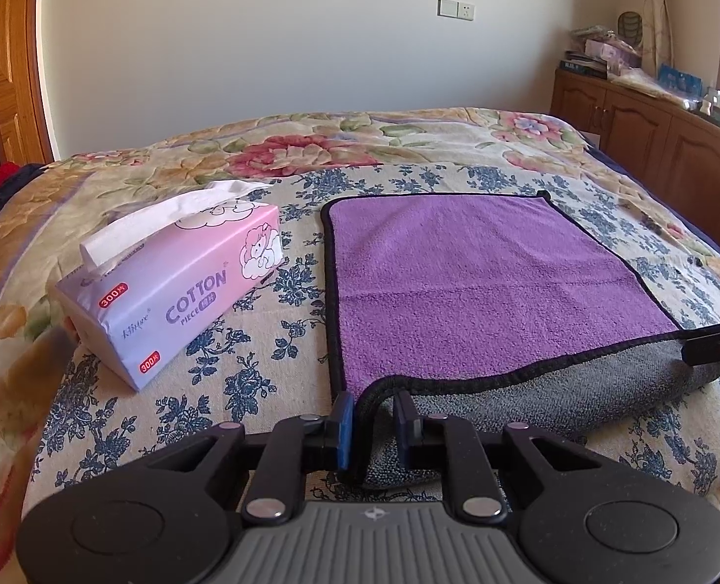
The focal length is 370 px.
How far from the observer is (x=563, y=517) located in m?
0.05

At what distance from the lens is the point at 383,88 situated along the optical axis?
145.3cm

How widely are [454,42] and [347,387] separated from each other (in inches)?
67.23

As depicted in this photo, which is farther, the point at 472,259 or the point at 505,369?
the point at 472,259

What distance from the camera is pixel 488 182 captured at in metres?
0.47

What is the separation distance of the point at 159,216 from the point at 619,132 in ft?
5.47

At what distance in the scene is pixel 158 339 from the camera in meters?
0.19

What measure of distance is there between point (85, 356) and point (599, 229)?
535mm

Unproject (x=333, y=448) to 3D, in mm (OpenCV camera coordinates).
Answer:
(-7, 40, 88)

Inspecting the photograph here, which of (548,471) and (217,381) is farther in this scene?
(217,381)

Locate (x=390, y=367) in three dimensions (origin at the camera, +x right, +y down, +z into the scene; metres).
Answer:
(0.017, 0.043, 0.203)

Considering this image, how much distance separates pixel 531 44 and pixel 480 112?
3.354 feet

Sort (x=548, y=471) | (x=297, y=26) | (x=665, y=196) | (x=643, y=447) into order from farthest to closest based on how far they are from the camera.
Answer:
(x=297, y=26)
(x=665, y=196)
(x=643, y=447)
(x=548, y=471)

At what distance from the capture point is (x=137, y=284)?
0.582ft

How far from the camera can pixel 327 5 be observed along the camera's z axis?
117.9 centimetres

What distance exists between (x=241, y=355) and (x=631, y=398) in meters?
0.23

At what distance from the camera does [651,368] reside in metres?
0.17

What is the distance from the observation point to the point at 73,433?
15.7 centimetres

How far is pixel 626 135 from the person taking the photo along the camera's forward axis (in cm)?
111.3

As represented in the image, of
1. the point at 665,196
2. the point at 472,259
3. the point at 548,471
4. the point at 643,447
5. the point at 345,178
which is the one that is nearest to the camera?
the point at 548,471

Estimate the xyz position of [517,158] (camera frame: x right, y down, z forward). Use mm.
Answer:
(300, -264, 631)

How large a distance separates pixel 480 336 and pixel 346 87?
1.53 m

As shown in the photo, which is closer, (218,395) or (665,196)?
(218,395)
